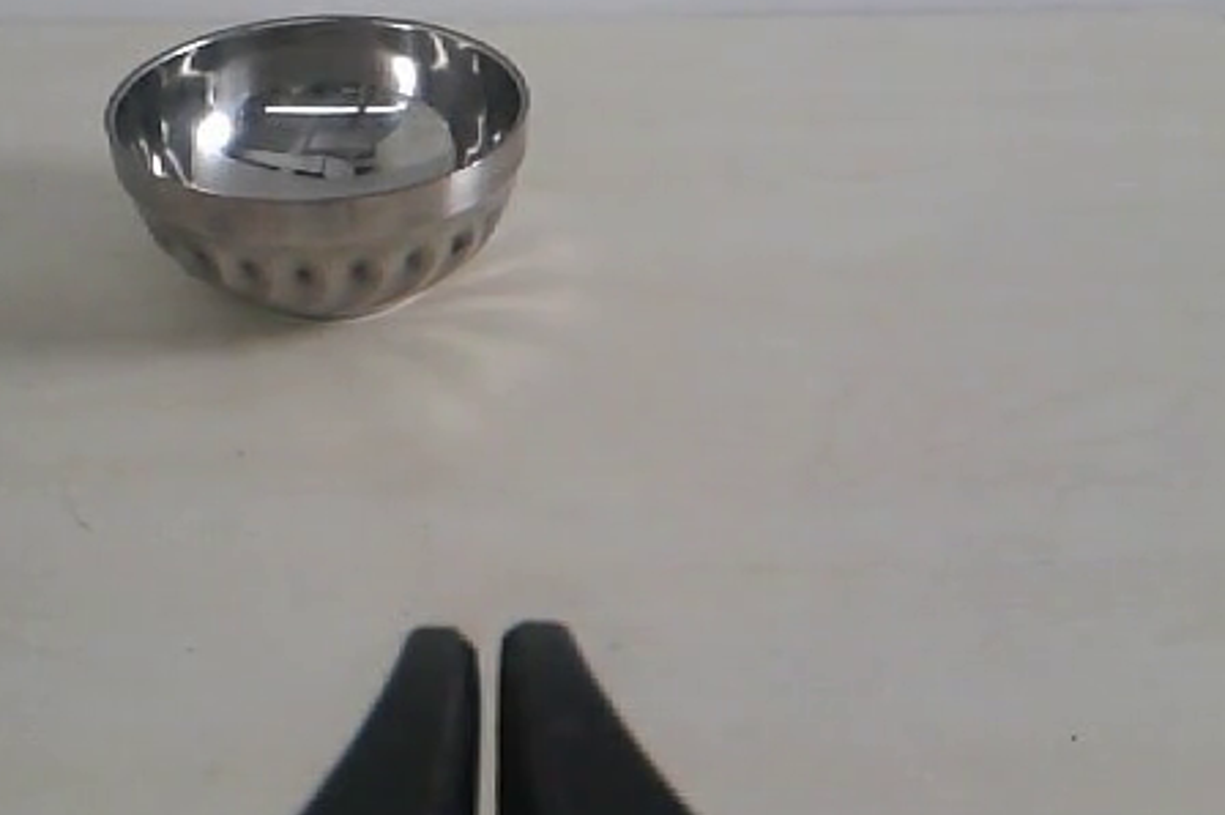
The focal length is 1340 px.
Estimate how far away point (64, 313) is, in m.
0.461
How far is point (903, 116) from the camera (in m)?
0.577
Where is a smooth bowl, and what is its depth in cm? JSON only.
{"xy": [324, 162], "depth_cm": 46.4}
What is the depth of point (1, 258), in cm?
48.9
